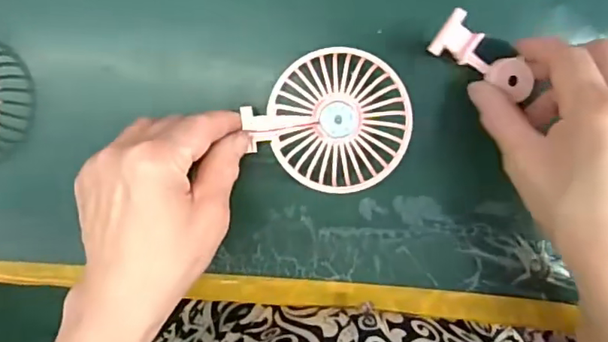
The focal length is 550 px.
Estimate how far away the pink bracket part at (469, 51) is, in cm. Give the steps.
Edge pixels: (440, 28), (533, 93)
True size ≈ 7.0 cm
Size in the image = √((533 - 440)² + (93 - 28)²) = 113 px
Distance = focal length · true size / size in the image = 550 · 7.0 / 113 = 34.1 cm
